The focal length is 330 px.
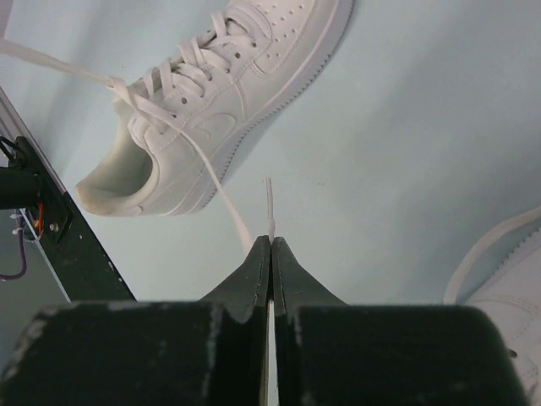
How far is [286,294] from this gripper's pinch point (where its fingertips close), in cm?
6.7

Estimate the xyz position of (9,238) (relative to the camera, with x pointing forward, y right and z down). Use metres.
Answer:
(0.611, -0.495, 0.061)

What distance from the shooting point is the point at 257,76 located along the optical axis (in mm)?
248

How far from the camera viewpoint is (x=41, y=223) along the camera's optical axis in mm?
523

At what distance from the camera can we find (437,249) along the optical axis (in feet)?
0.803

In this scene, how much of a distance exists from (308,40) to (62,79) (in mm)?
429

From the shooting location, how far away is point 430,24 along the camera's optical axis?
238 mm

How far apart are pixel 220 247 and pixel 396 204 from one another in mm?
185

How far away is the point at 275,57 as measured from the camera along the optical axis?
0.801ft

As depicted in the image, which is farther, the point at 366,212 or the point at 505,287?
the point at 366,212

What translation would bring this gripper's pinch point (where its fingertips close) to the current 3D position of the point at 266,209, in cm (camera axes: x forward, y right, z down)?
(17.0, -0.6, -1.3)

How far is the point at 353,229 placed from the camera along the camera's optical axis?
276 millimetres

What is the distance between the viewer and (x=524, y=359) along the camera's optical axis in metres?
0.149

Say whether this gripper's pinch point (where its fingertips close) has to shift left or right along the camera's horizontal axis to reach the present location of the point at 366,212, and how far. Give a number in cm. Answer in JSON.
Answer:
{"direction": "right", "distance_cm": 7.7}

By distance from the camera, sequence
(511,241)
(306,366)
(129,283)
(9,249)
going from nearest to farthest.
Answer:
(306,366) → (511,241) → (129,283) → (9,249)

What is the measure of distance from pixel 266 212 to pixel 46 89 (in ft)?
1.471

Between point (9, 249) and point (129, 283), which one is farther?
point (9, 249)

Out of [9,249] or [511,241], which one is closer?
[511,241]

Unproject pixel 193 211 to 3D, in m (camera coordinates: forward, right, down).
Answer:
(0.359, -0.087, 0.007)

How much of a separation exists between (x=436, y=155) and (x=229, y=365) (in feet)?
0.791

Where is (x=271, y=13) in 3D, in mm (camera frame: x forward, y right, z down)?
(237, -2, -139)

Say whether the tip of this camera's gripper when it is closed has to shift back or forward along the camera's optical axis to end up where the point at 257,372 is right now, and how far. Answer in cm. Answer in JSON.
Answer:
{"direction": "back", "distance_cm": 8.9}

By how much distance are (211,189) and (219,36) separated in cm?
14.7

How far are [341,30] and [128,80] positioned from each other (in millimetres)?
281

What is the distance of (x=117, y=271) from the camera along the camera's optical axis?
0.449m

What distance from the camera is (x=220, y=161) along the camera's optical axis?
31.7 cm

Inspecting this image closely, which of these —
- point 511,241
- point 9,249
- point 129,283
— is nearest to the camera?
point 511,241
